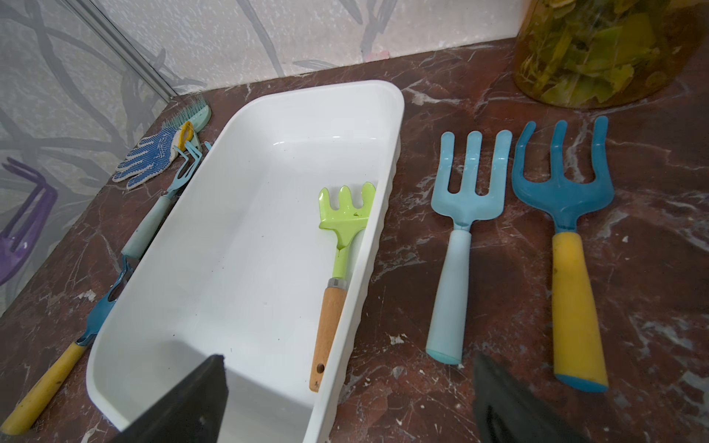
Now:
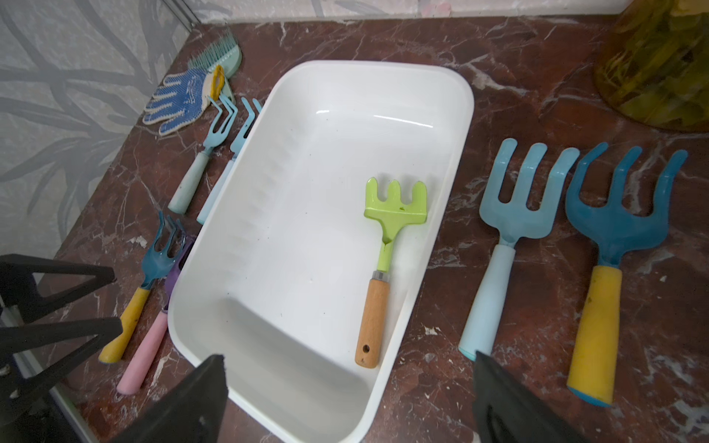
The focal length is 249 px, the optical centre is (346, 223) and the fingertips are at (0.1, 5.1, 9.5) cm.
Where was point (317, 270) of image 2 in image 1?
[271, 291]
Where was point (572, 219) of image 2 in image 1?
[522, 196]
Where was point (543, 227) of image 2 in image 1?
[494, 208]
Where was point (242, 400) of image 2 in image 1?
out of view
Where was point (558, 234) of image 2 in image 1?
[512, 214]
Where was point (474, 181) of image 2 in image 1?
[424, 180]
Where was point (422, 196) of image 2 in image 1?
[371, 196]
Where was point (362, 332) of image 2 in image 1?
[317, 349]
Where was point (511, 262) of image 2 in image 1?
[469, 245]
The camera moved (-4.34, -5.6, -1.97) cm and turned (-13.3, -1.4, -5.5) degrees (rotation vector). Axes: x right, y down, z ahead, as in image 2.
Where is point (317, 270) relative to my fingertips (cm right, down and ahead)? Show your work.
In image 1: (271, 291)
Lens distortion: small
Corrected for the turn = (271, 291) rotated by (13.3, 1.4, 5.5) degrees = (277, 225)
Parallax in y = 225 - 270 = -45 px
Pixels from centre = 225 - 223 = 2 px
Depth = (focal length · move down - pixels from centre · move ahead) / parallax = (249 · (-5.6) - 2 · (-1.97)) / (-45) = (-1394.4 - (-3.94)) / (-45) = -1390.46 / (-45) = 30.9 cm
Right of the camera ≈ -3.5 cm
Down from the camera ≈ 5.4 cm
Offset = (right, down, depth) - fingertips = (-3.5, 5.4, 30.9) - (0.1, 5.1, 9.5) = (-3.6, 0.3, 21.4) cm
Between the fingers? no
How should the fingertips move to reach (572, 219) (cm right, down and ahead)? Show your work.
In image 1: (522, 196)
Lens distortion: small
Corrected for the turn = (522, 196) rotated by (13.3, 1.4, 5.5) degrees = (545, 153)
Parallax in y = 153 - 219 = -66 px
Pixels from centre = 153 - 223 = -70 px
Depth = (focal length · move down - pixels from centre · move ahead) / parallax = (249 · (-5.6) - (-70) · (-1.97)) / (-66) = (-1394.4 - 137.9) / (-66) = -1532.3 / (-66) = 23.2 cm
Right of the camera = (x - centre x) · depth / focal length = (572 - 346) · 23.2 / 249 = 21.1 cm
Down from the camera = (y - centre y) · depth / focal length = (219 - 223) · 23.2 / 249 = -0.4 cm
Offset = (right, down, depth) - fingertips = (21.1, -0.4, 23.2) - (0.1, 5.1, 9.5) = (21.0, -5.5, 13.7) cm
Between the fingers? no
